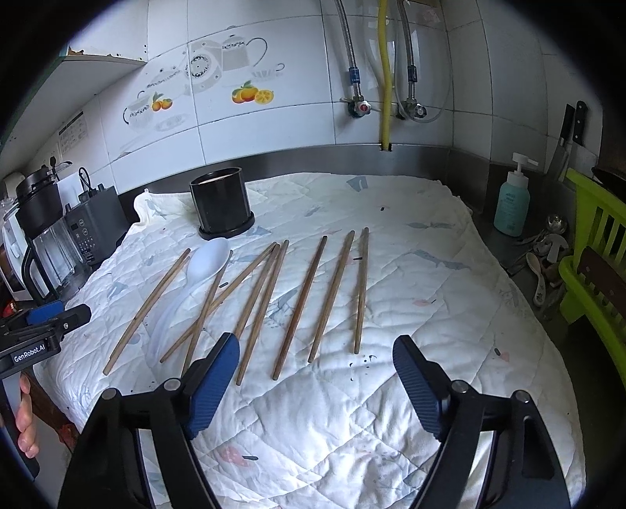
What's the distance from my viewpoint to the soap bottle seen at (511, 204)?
32.7 cm
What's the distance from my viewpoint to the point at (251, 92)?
43.6 cm
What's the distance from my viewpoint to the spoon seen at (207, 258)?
34.3 cm
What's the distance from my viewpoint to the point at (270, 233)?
40.9 cm
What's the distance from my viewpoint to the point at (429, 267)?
28.8 cm
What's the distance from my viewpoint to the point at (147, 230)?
51.5 cm
